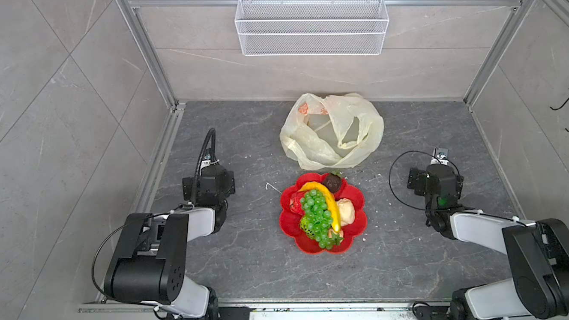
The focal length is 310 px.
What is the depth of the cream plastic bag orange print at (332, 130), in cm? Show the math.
Real size ≈ 33.4 cm
Opposite edges: (279, 130), (384, 131)
Size in pixels = sqrt((384 - 279)^2 + (131 - 130)^2) = 105 px
Depth = focal length * real size / size in pixels = 310 * 33.4 / 105 = 98.6 cm
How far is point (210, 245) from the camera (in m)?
0.876
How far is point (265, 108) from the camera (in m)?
1.207
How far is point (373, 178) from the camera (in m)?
1.016
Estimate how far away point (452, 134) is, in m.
1.129
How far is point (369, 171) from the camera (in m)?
1.025
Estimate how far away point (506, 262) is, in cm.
84.8
